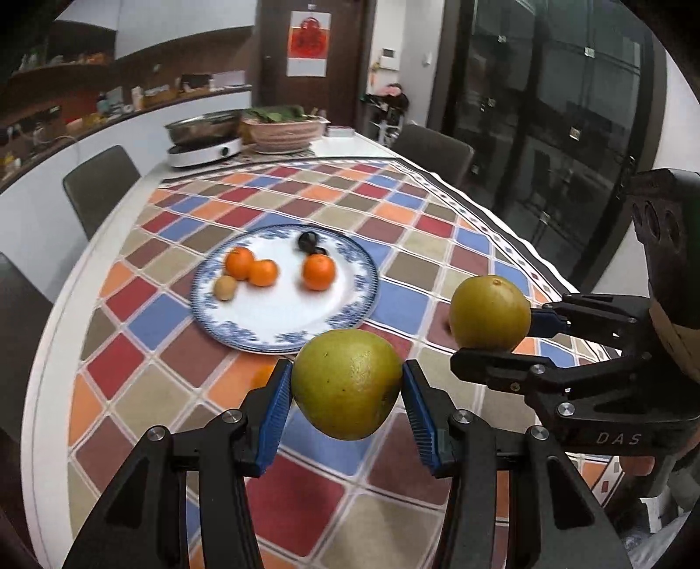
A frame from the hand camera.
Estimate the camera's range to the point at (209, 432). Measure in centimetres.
about 6.4 cm
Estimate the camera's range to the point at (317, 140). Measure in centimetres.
about 91.3 cm
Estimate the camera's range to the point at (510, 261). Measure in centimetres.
about 40.3 cm
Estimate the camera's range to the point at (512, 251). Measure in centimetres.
about 43.0 cm
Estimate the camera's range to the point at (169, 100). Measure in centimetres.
about 117.3 cm
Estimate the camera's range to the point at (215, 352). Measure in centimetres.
about 23.5 cm
